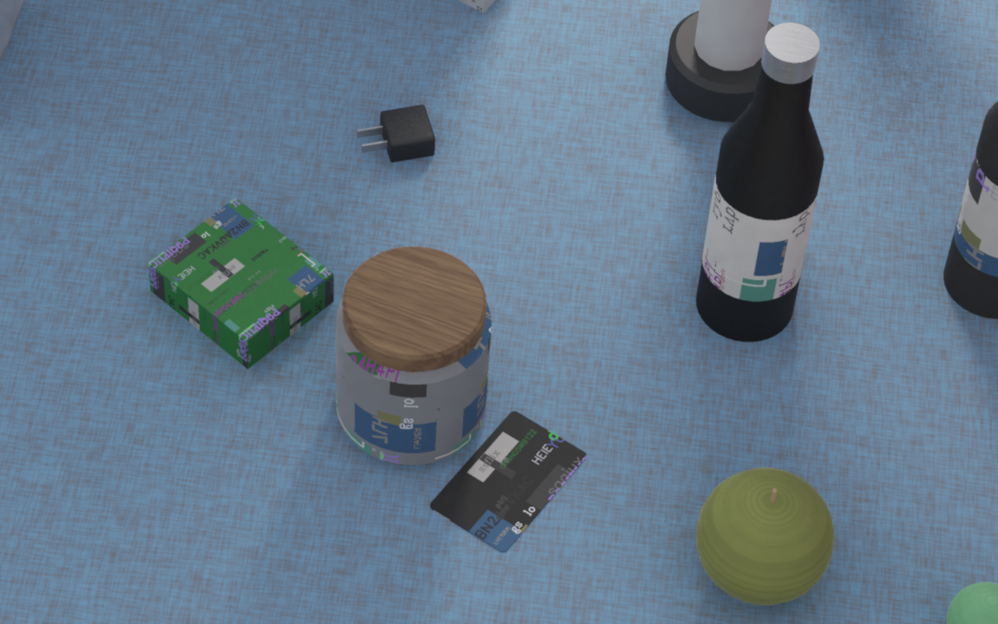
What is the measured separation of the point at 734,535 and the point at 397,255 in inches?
9.80

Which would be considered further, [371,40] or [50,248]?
[371,40]

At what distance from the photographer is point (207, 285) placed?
1.682 meters

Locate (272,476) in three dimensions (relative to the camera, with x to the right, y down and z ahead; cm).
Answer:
(-13.1, 9.5, 163.4)

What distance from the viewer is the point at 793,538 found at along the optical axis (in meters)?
1.545

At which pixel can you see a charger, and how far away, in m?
[402, 134], 1.776 m

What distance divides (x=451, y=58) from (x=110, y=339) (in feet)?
1.021

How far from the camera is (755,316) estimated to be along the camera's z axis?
1.690 m

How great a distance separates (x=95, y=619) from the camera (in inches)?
61.79

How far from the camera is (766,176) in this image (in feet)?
5.234

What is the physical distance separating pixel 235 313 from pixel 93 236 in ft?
0.408

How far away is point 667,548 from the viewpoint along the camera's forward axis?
5.299 feet

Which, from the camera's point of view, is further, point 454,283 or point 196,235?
point 196,235

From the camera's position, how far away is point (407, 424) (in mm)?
1604

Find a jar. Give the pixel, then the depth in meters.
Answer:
(412,356), 1.562 meters

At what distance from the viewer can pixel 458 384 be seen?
1.588 metres

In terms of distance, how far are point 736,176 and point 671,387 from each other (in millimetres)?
150

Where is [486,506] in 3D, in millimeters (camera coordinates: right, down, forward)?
(-7, 112, 1626)

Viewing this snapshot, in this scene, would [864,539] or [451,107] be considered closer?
[864,539]
